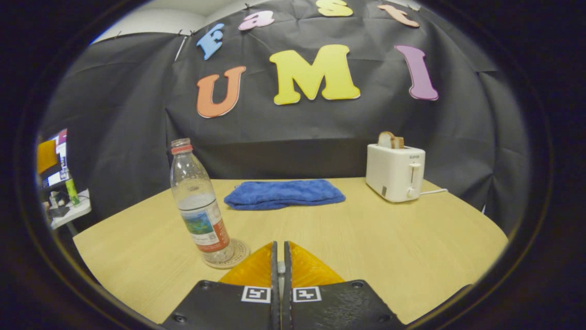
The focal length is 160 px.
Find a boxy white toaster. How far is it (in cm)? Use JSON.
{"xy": [396, 165], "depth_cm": 36.3}
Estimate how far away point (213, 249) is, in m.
0.208
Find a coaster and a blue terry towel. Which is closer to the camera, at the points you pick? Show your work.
Coaster: at (240, 247), depth ≈ 26.9 cm
Blue terry towel: at (256, 194), depth ≈ 48.2 cm
Depths: 26.9 < 48.2
Closer to the camera: coaster
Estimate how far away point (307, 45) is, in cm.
54.3
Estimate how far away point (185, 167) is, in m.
0.191
